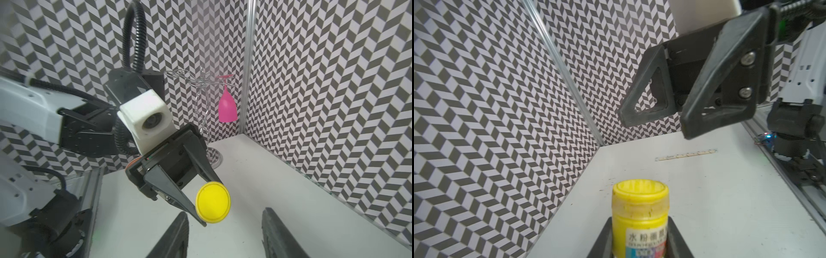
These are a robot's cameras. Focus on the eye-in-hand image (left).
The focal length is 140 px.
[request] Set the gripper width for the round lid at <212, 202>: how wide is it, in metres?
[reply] 0.033 metres
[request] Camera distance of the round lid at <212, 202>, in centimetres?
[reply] 13.3 centimetres
